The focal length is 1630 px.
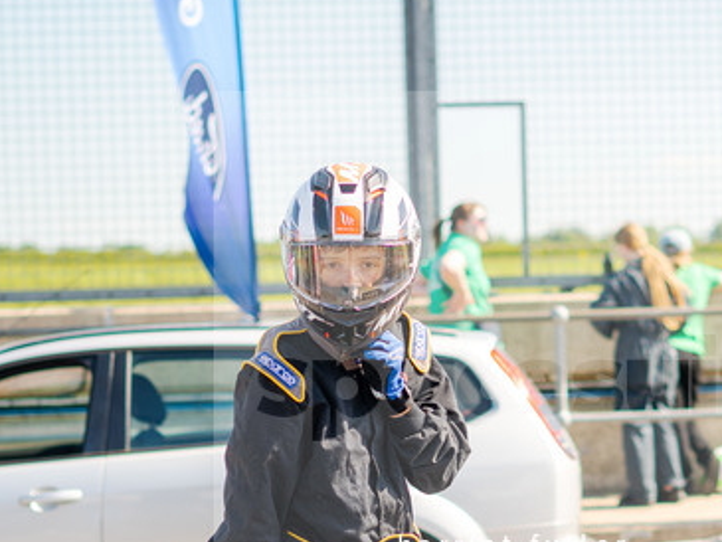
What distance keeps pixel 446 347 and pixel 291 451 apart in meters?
4.14

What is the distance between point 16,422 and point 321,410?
467cm

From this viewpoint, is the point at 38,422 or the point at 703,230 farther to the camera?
the point at 703,230

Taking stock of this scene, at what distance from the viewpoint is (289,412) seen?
3.66m

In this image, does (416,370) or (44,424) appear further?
(44,424)

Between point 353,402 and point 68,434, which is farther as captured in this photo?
point 68,434

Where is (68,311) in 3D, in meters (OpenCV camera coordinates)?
(-1.99, 0.28, 11.36)

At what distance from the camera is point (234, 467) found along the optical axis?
3.66 m

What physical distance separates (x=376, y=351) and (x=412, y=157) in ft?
25.6

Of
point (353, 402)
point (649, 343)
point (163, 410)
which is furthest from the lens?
point (649, 343)

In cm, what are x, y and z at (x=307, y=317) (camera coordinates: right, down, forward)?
(-12, 11, 382)

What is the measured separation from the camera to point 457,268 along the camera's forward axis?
1040 cm

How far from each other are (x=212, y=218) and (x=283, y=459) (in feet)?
16.8

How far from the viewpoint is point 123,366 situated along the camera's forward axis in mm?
7567

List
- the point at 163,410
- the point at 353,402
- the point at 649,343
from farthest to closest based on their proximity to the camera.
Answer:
the point at 649,343, the point at 163,410, the point at 353,402

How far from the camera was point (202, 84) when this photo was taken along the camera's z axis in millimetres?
8438

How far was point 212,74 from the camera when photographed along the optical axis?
836 centimetres

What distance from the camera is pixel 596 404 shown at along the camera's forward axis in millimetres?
10827

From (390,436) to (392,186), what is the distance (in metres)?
0.59

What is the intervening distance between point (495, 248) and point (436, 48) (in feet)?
4.79

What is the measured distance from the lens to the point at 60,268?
11.2 m

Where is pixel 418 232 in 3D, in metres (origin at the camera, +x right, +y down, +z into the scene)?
(0.14, -0.09, 3.92)

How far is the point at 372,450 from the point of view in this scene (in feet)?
12.4
